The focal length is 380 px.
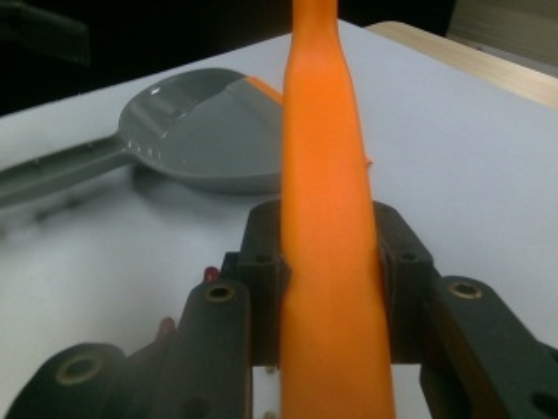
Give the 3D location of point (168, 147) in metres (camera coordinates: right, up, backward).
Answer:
(-0.089, 0.050, -0.308)

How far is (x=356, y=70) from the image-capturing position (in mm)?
390

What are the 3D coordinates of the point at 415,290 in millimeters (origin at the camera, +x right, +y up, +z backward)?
(27, -16, -74)

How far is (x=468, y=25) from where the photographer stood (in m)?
1.353

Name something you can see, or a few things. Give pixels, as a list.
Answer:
- brush [323,217]

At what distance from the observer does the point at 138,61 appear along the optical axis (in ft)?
2.281

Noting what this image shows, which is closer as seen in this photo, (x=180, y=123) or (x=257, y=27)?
(x=180, y=123)

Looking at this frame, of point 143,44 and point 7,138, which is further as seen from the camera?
point 143,44

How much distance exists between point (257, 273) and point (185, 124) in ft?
0.928

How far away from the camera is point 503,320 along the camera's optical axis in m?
0.059

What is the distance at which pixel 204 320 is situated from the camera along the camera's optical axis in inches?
2.45

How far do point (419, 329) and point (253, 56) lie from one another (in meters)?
0.412

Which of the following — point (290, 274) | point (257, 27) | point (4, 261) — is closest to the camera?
point (290, 274)

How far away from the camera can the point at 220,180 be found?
0.788 feet

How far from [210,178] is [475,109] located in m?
0.237

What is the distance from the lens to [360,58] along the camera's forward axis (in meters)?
0.409

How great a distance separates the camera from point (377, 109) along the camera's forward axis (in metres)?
0.333

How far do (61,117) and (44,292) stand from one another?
21.0cm
